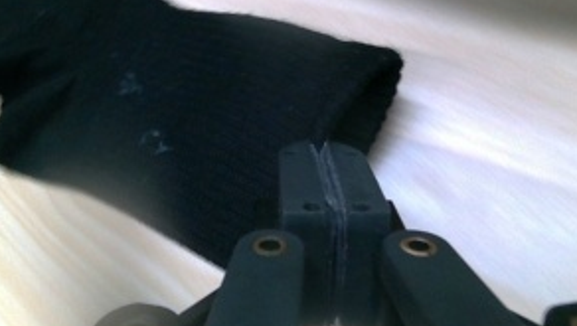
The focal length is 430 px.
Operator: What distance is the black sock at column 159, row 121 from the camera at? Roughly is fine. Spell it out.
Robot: Thirteen centimetres
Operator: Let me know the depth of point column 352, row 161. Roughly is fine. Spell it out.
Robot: Nine centimetres
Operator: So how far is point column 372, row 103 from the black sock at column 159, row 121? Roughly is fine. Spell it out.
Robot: Seven centimetres
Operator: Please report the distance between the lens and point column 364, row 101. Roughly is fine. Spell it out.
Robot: Ten centimetres
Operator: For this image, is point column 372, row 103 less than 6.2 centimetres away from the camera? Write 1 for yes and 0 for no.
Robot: 0
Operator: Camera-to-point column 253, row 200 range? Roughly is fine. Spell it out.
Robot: Ten centimetres
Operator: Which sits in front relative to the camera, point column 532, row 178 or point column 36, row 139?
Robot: Point column 532, row 178
